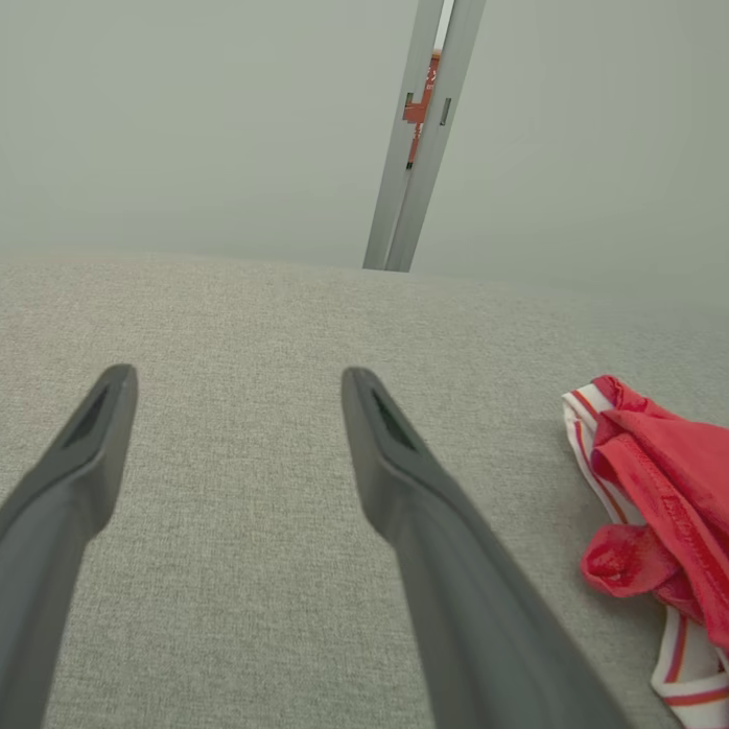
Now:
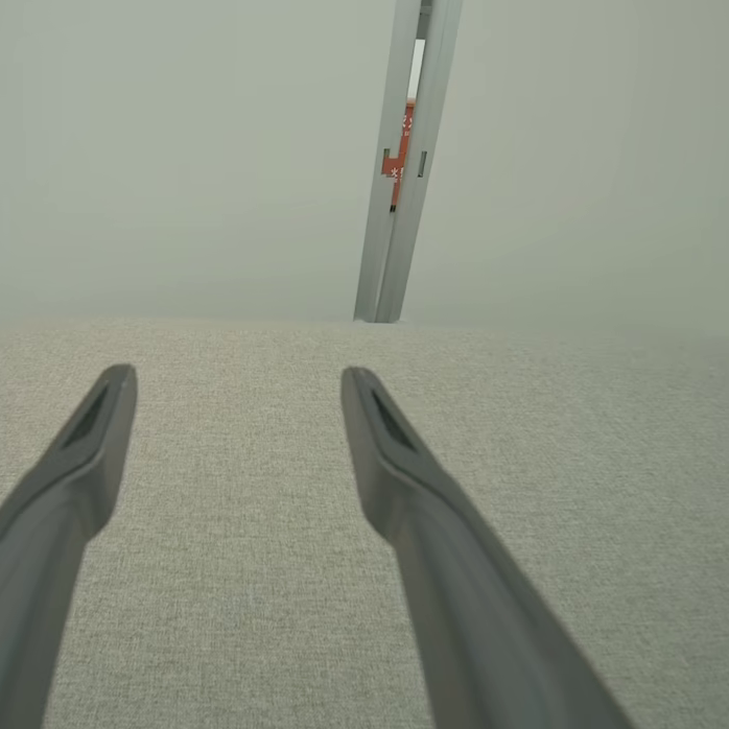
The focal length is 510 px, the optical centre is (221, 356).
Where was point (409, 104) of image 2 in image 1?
[435, 56]
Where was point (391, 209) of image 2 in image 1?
[409, 158]
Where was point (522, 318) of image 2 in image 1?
[533, 279]
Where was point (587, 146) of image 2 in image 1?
[617, 103]
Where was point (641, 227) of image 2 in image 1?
[663, 192]
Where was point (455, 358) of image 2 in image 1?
[465, 306]
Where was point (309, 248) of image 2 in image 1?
[323, 194]
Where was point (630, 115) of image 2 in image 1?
[665, 73]
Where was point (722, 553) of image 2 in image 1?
hidden
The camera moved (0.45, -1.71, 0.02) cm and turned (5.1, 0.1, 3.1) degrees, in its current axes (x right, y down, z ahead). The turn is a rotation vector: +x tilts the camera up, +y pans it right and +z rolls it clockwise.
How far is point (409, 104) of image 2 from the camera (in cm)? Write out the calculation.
In image 1: (435, 56)
Lens distortion: small
With the camera's turn undone = (435, 56) rotated by (-5.1, -0.1, -3.1) degrees = (409, 104)
Disparity in x = 409 - 409 = 0 px, too small to triangulate
Estimated depth ≈ 69.4 cm
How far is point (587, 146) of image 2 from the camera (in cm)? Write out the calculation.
In image 1: (617, 103)
Lens distortion: too large to triangulate
Estimated depth ≈ 69.9 cm
